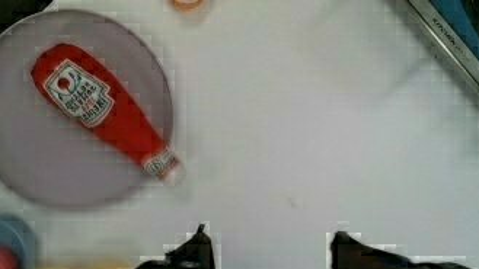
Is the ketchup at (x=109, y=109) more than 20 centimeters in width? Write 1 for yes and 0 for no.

0

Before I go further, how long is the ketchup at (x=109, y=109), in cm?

21.8

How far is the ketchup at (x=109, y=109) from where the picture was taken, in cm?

53.3

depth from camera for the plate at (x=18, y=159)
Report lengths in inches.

22.1

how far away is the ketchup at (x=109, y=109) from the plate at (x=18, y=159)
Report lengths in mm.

136

